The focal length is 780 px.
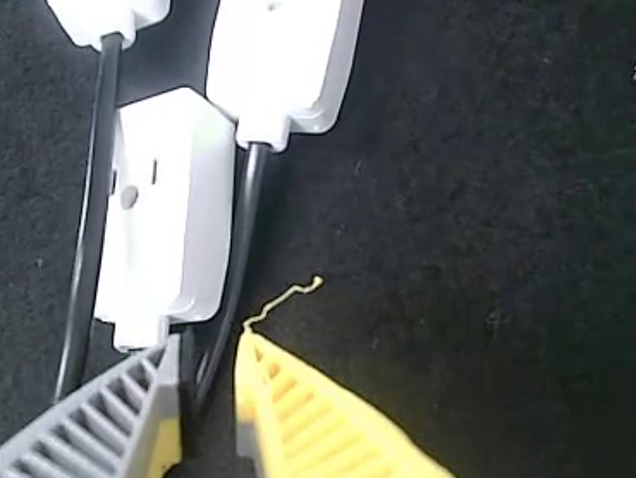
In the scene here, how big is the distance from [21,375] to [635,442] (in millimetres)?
129

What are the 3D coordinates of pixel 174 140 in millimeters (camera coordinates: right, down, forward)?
(-30, -21, 163)

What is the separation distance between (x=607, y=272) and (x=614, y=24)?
0.180ft

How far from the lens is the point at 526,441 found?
15.1cm

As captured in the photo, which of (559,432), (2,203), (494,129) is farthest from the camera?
(2,203)

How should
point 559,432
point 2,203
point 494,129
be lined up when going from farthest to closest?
point 2,203 > point 494,129 > point 559,432

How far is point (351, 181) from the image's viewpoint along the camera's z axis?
0.176 m

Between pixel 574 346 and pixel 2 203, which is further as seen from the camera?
pixel 2 203

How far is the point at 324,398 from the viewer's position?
11.5 centimetres

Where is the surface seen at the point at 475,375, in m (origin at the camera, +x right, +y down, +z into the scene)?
(0.030, 0.026, 0.157)

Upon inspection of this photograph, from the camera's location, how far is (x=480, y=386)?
156 mm

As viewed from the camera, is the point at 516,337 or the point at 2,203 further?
the point at 2,203

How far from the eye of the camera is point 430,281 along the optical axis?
16.5 cm

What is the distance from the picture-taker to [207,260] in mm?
161

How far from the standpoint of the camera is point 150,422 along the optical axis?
10.5 centimetres

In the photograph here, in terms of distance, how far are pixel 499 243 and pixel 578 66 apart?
0.140 ft

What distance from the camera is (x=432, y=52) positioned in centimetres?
18.2

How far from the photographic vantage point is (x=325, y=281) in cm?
16.9

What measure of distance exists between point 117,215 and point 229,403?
46 mm

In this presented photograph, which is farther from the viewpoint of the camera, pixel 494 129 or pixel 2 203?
pixel 2 203

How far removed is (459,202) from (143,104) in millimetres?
71

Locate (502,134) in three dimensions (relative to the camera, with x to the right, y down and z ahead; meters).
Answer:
(0.039, -0.022, 0.172)

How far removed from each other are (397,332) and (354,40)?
6.9cm
